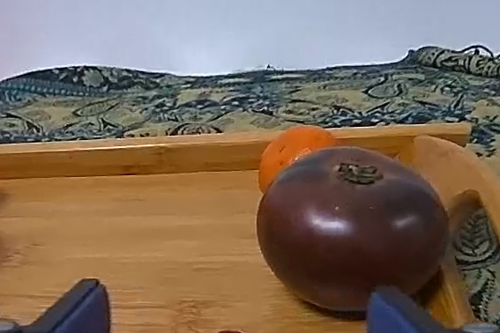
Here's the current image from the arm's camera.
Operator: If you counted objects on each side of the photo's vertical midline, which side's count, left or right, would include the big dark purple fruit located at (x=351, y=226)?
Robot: right
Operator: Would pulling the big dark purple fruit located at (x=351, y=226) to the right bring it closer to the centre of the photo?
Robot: no
